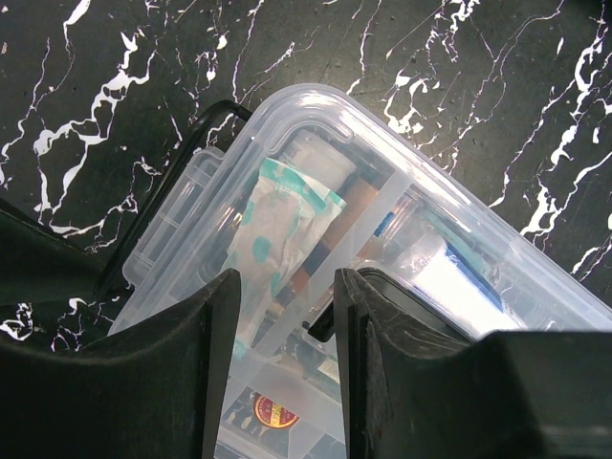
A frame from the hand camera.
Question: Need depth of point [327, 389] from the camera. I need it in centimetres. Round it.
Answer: About 17 cm from the camera.

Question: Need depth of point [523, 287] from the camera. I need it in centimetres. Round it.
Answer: About 15 cm from the camera.

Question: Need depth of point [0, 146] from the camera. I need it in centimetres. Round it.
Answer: About 27 cm from the camera.

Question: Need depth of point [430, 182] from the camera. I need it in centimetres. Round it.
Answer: About 15 cm from the camera.

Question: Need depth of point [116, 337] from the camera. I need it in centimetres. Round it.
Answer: About 8 cm from the camera.

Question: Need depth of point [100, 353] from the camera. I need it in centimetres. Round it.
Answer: About 6 cm from the camera.

